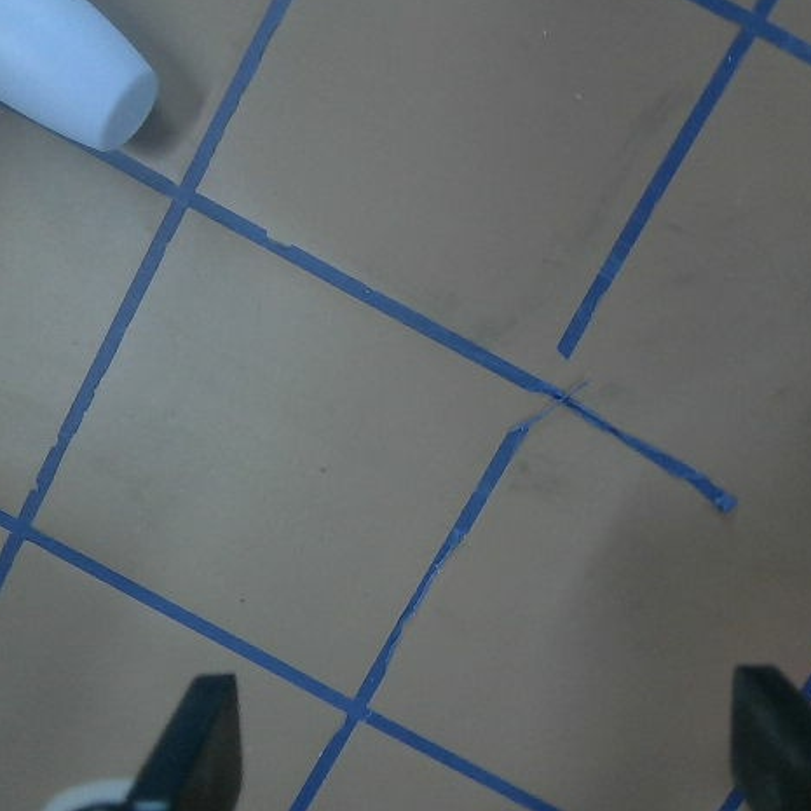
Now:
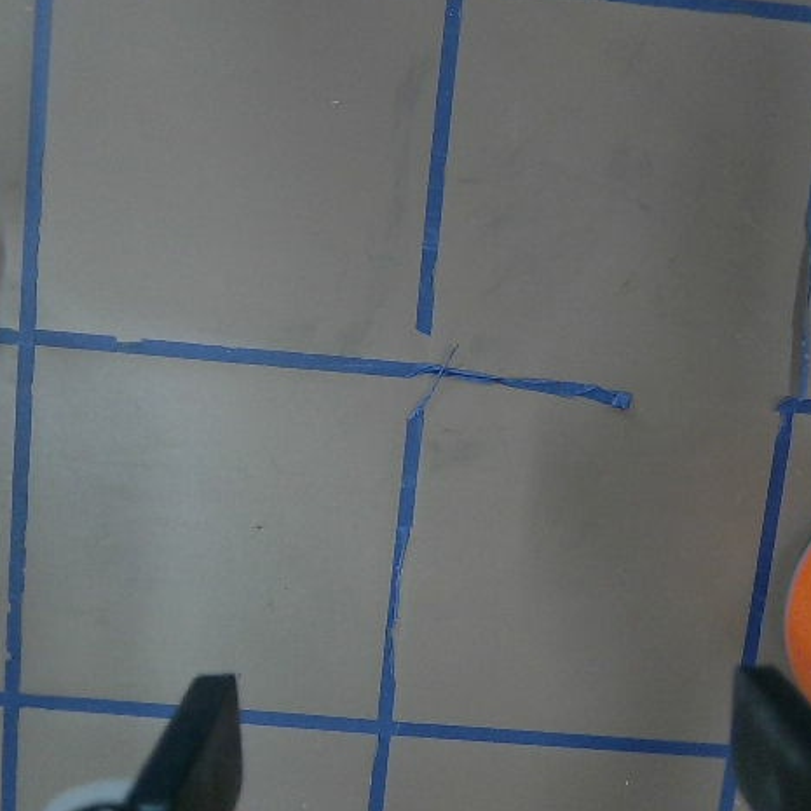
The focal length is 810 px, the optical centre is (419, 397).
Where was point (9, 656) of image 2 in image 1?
[36, 487]
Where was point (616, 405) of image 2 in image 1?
[718, 504]
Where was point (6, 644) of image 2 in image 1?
[38, 475]
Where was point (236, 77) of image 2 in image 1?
[493, 30]
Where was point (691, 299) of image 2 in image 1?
out of view
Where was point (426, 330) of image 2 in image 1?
[566, 353]
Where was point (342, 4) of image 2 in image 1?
[627, 2]
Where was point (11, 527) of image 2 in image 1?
[91, 368]
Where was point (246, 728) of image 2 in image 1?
[227, 653]
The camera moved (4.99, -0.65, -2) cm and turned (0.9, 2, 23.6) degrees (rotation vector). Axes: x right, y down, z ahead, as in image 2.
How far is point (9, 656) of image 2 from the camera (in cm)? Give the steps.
Same point in image 1: (36, 487)
Lens distortion: small
Without the rotation = (36, 487) rotated by (-0.9, -2, -23.6) degrees = (73, 656)
Disparity in x = 73 - 9 = 64 px
Pixels from centre = 73 - 419 = -346 px
Depth = (focal length * move right - pixels from centre * move ahead) / disparity = (810 * 4.99 - (-346) * (-2)) / 64 = (4041.9 - 692) / 64 = 3349.9 / 64 = 52.3 cm
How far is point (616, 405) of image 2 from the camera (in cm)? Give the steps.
Same point in image 1: (718, 504)
Lens distortion: small
Without the rotation = (718, 504) rotated by (-0.9, -2, -23.6) degrees = (707, 394)
Disparity in x = 707 - 616 = 91 px
Pixels from centre = 707 - 419 = 288 px
Depth = (focal length * move right - pixels from centre * move ahead) / disparity = (810 * 4.99 - 288 * (-2)) / 91 = (4041.9 - (-576)) / 91 = 4617.9 / 91 = 50.7 cm
